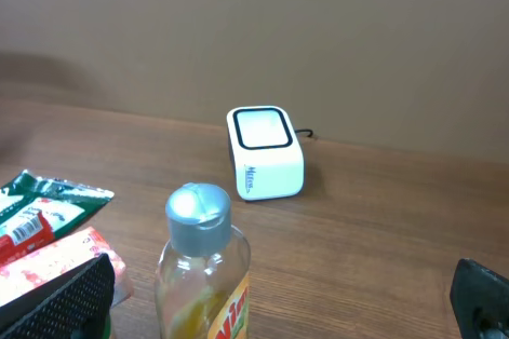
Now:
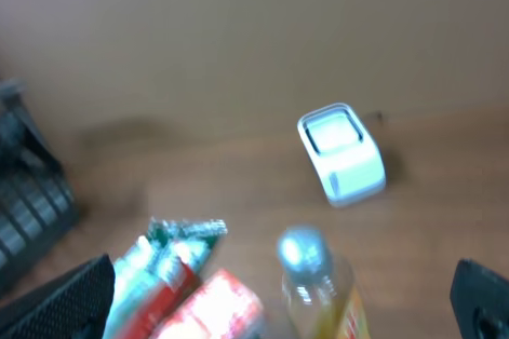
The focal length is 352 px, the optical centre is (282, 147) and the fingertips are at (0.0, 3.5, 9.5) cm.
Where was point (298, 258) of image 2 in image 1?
[192, 211]
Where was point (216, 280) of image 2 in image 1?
[76, 234]
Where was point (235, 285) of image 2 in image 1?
[99, 243]
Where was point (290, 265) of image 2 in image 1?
[178, 217]
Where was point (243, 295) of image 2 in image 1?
[106, 251]
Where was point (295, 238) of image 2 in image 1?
[195, 189]
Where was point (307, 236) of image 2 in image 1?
[210, 192]
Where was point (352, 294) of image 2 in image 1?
[243, 283]
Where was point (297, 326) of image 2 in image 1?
[165, 309]
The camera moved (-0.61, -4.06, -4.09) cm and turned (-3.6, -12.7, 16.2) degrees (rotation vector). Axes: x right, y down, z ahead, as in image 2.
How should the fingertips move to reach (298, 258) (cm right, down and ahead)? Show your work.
Match in image 1: (192, 211)
Lens distortion: small
Without the rotation = (192, 211) rotated by (3.6, 12.7, -16.2) degrees = (289, 198)
Parallax in y = 198 - 258 = -60 px
Pixels from centre = 198 - 147 = 51 px
Depth = (focal length * move down - pixels from centre * move ahead) / parallax = (352 * (-4.06) - 51 * (-4.09)) / (-60) = (-1429.12 - (-208.59)) / (-60) = -1220.53 / (-60) = 20.3 cm
Right of the camera = (x - centre x) * depth / focal length = (298 - 282) * 20.3 / 352 = 0.9 cm
Down from the camera = (y - centre y) * depth / focal length = (258 - 147) * 20.3 / 352 = 6.4 cm
From the fingertips = (right, down, depth) - fingertips = (0.9, 6.4, 20.3) - (0.0, 3.5, 9.5) = (0.9, 2.9, 10.8) cm
Would closing now pinch that exact spot? no
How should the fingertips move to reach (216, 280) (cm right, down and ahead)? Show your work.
Match in image 1: (76, 234)
Lens distortion: small
Without the rotation = (76, 234) rotated by (3.6, 12.7, -16.2) degrees = (197, 243)
Parallax in y = 243 - 280 = -37 px
Pixels from centre = 243 - 147 = 96 px
Depth = (focal length * move down - pixels from centre * move ahead) / parallax = (352 * (-4.06) - 96 * (-4.09)) / (-37) = (-1429.12 - (-392.64)) / (-37) = -1036.48 / (-37) = 28.0 cm
Right of the camera = (x - centre x) * depth / focal length = (216 - 282) * 28.0 / 352 = -5.2 cm
Down from the camera = (y - centre y) * depth / focal length = (280 - 147) * 28.0 / 352 = 10.6 cm
From the fingertips = (right, down, depth) - fingertips = (-5.2, 10.6, 28.0) - (0.0, 3.5, 9.5) = (-5.2, 7.1, 18.5) cm
Would closing now pinch that exact spot? no
